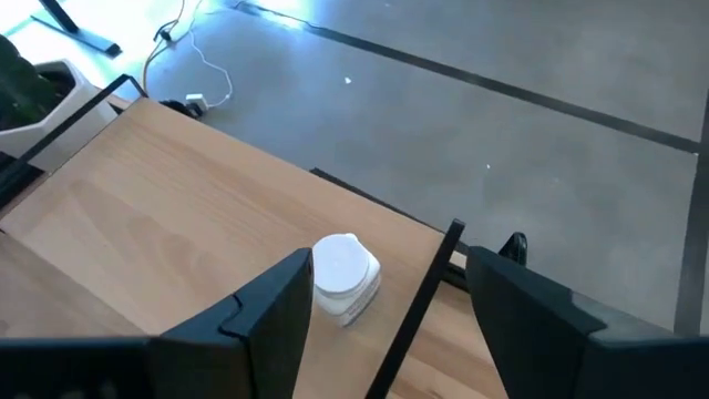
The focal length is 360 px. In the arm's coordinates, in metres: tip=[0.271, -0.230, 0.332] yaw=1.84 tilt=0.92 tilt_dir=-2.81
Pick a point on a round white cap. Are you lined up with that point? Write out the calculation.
Round white cap: at (340, 259)
Spot straight below the gripper: (396, 354)
Offset right in the picture: about -0.033 m
Offset up in the picture: about 0.049 m
Picture right, in the arm's axes = (cos(yaw), sin(yaw)) = (cos(1.84), sin(1.84)) = (-0.266, 0.964)
Picture up, in the arm's axes = (-sin(yaw), cos(yaw)) = (-0.964, -0.266)
Move = offset right * picture right + offset up * picture up = -0.033 * (-0.266, 0.964) + 0.049 * (-0.964, -0.266) = (-0.038, -0.045) m
New position = tip + move = (0.271, -0.230) + (-0.038, -0.045) = (0.233, -0.275) m
Distance to move = sqrt((-0.038)^2 + (-0.045)^2) = 0.059 m
Lined up (within 0.02 m)? 0.059 >= 0.02, so no
